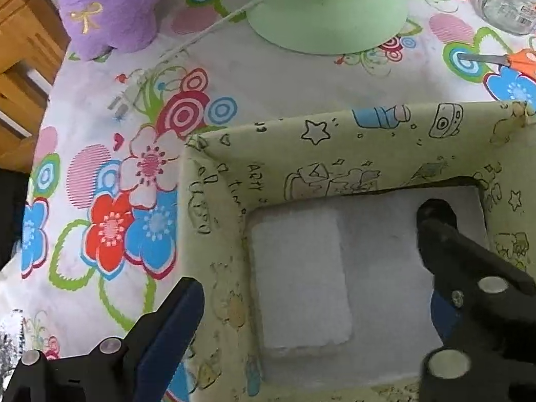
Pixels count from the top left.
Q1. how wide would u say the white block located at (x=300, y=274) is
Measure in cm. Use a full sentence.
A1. Side to side, the width of the white block located at (x=300, y=274) is about 5.3cm.

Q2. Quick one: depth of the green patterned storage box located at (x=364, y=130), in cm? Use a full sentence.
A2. Seen from the camera, the green patterned storage box located at (x=364, y=130) lies at a depth of 14.3cm.

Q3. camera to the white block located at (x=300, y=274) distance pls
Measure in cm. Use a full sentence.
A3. Measured from the camera, the white block located at (x=300, y=274) is 17.6cm away.

